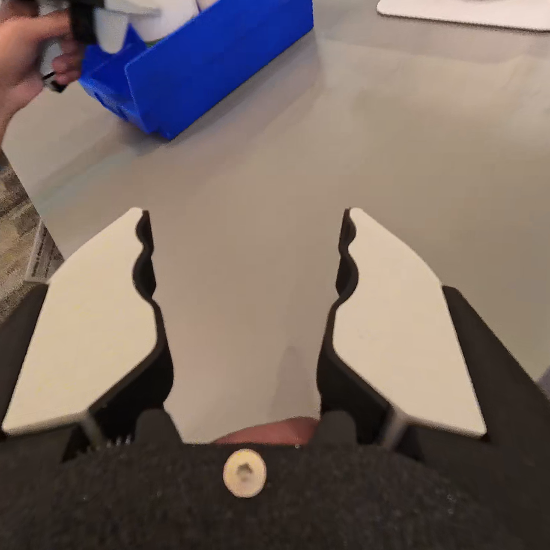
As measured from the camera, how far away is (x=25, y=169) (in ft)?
1.49

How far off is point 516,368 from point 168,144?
40.9cm

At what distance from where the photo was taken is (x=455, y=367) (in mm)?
74

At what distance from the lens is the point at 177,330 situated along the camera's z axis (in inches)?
10.50

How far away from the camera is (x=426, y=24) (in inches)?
15.16

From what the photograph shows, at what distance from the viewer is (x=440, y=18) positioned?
375 mm

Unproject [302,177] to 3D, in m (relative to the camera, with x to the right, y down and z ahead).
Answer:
(0.025, -0.093, 0.313)

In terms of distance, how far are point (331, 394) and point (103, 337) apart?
51mm

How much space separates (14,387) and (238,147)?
337 millimetres

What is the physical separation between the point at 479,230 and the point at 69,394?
0.858 feet

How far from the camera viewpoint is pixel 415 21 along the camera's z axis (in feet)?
1.29

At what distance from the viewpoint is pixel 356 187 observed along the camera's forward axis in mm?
291

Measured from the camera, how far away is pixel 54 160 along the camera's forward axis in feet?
1.46

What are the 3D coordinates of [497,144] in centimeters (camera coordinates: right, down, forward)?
(17.7, -10.7, 27.9)

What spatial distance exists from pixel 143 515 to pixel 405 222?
256 mm

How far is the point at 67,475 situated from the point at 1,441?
17 millimetres

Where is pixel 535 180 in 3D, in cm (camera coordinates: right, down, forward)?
(18.5, -7.0, 25.5)

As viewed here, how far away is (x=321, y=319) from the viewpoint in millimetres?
244
